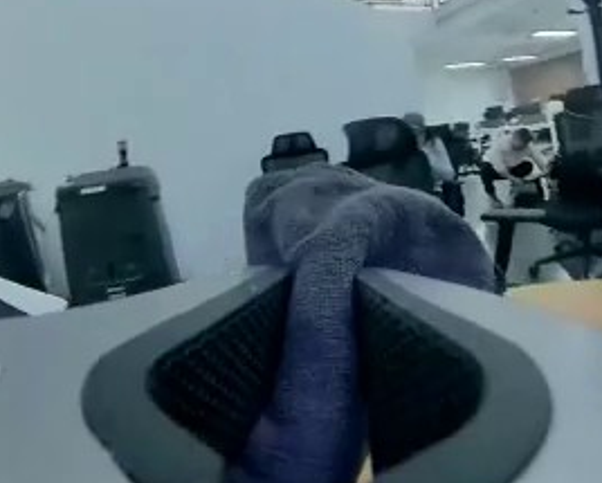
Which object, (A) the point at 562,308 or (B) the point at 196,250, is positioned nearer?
(A) the point at 562,308

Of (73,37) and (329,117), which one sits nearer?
(73,37)

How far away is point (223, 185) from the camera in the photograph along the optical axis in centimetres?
235.6

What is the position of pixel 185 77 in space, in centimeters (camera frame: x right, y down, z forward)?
(-82.5, -106.3, 207.8)

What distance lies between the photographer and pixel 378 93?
263.2 centimetres

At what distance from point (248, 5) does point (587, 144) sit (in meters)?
2.54

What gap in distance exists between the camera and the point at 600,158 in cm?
149.1

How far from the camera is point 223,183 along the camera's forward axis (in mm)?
2351

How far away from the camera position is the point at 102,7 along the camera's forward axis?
5.696 feet

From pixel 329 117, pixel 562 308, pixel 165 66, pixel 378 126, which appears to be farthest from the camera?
pixel 329 117

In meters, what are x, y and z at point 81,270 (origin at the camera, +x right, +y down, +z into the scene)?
(-1.157, 0.224, 1.758)

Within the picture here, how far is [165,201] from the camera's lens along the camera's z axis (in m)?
2.23

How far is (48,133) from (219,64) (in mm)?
1235

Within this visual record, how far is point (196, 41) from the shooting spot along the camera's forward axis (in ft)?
6.69

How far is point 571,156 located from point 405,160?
1368 millimetres

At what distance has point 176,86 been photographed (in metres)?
2.07

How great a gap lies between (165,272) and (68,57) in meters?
1.49
